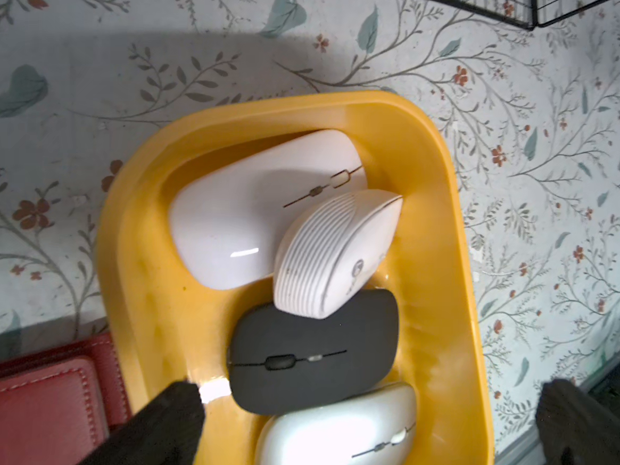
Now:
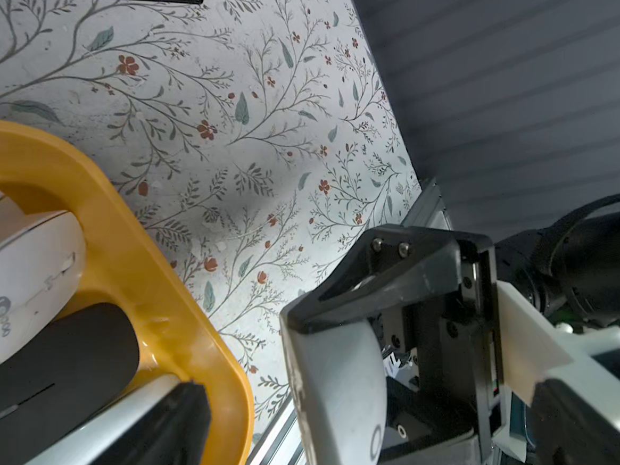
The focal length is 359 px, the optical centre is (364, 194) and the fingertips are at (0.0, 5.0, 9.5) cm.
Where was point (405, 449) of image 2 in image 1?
out of view
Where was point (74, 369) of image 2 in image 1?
[359, 345]
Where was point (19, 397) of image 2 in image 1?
[325, 350]
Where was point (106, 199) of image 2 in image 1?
[448, 200]
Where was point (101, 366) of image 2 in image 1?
[373, 352]
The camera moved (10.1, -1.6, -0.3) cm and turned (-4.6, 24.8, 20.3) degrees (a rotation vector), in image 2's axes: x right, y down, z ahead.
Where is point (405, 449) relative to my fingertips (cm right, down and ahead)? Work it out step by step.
Same point in image 1: out of view, so can't triangulate
Depth ≈ 16.2 cm
Right of the camera ≈ 1.9 cm
Down from the camera ≈ 10.8 cm
From the fingertips = (right, down, depth) - fingertips = (1.9, 10.8, 16.2) - (0.0, 5.0, 9.5) = (1.9, 5.8, 6.7) cm
Between the fingers? no
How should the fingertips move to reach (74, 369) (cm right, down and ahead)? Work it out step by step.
Same point in image 1: (359, 345)
Lens distortion: small
Without the rotation = (359, 345) rotated by (4.6, -24.8, -20.3) degrees = (252, 342)
Parallax in x = 252 - 74 = 178 px
Pixels from centre = 252 - 364 = -112 px
Depth = (focal length * move right - pixels from centre * move ahead) / parallax = (359 * 10.1 - (-112) * (-0.3)) / 178 = (3625.9 - 33.6) / 178 = 3592.3 / 178 = 20.2 cm
Right of the camera ≈ -16.4 cm
Down from the camera ≈ 9.2 cm
From the fingertips = (right, down, depth) - fingertips = (-16.4, 9.2, 20.2) - (0.0, 5.0, 9.5) = (-16.4, 4.2, 10.7) cm
Between the fingers? no
